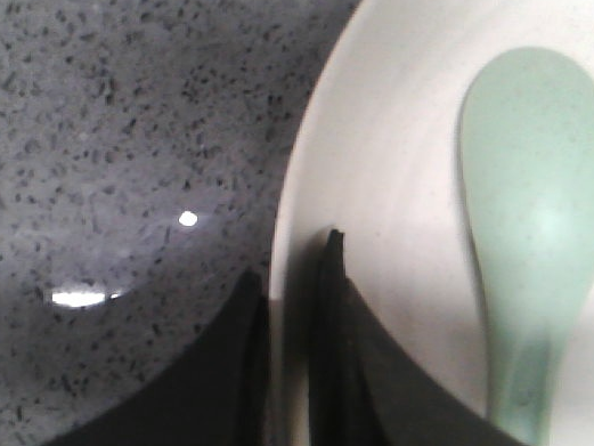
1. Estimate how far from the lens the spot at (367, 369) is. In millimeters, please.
84 millimeters
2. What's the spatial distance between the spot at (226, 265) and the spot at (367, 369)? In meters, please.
0.061 meters
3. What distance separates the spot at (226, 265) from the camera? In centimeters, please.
13.8 centimeters
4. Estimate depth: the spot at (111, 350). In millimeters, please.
136 millimeters
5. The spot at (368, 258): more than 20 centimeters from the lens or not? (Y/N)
N
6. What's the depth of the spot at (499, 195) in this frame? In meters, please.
0.144 meters
